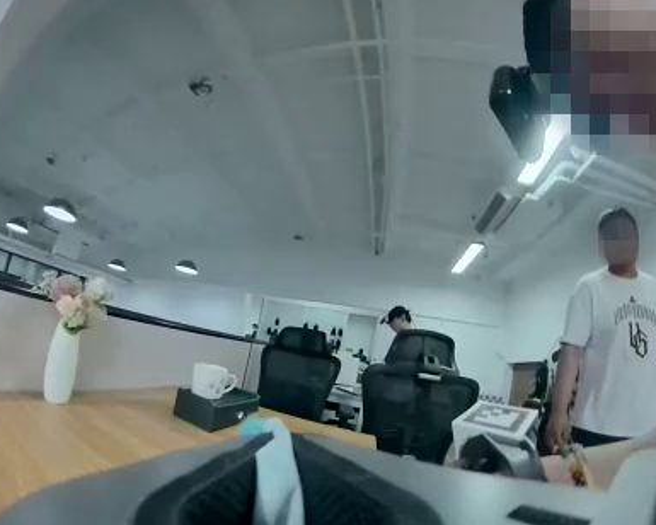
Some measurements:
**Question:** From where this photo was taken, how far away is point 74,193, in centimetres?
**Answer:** 362.3 cm

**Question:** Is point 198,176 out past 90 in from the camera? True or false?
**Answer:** true

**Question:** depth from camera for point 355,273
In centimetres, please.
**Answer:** 542.6 cm

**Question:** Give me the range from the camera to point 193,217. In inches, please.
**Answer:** 188.7 in

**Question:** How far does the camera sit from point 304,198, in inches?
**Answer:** 168.5 in

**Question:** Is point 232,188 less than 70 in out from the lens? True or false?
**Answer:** false

